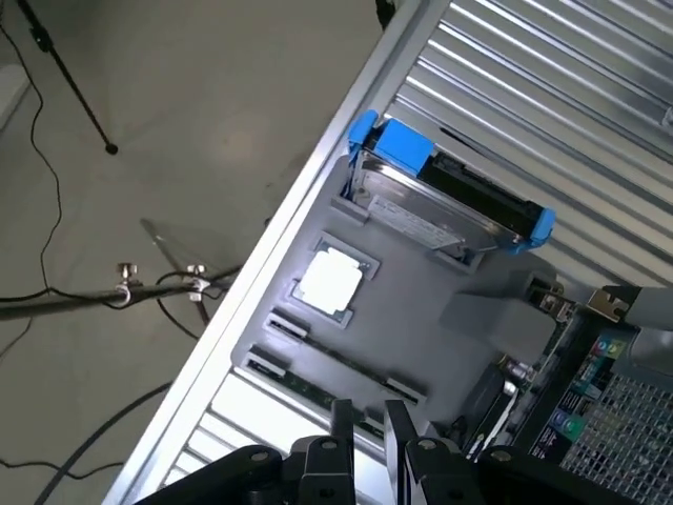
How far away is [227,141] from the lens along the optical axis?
4.082ft

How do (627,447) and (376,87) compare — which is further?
(376,87)

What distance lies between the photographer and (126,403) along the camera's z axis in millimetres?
1199

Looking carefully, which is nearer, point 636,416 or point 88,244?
point 636,416

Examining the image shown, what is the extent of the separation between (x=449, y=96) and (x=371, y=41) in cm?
101.1

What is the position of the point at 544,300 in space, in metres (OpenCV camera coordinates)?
(0.151, 0.031, 0.297)

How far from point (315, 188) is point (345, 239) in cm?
5.5

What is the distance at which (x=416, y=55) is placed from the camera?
0.373 meters

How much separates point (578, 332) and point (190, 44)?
52.59 inches

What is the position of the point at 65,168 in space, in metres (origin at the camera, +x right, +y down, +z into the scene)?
(-0.820, -0.269, 1.245)

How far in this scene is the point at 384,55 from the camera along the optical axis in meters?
0.373

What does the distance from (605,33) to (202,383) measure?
0.482 meters

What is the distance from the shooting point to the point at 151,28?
126.9 centimetres

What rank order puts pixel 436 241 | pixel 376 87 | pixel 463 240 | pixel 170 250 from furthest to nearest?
1. pixel 170 250
2. pixel 376 87
3. pixel 436 241
4. pixel 463 240

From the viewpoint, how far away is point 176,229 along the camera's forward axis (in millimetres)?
1227

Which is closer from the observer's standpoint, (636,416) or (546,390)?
(636,416)

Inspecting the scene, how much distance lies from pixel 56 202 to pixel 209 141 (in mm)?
500

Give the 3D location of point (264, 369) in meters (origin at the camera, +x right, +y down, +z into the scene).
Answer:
(-0.057, 0.090, 0.332)

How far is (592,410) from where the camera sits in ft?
0.998

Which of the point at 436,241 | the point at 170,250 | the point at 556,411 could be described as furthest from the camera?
the point at 170,250

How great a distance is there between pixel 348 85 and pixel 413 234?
105.9cm

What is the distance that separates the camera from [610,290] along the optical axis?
1.125ft

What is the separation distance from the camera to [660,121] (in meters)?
0.366
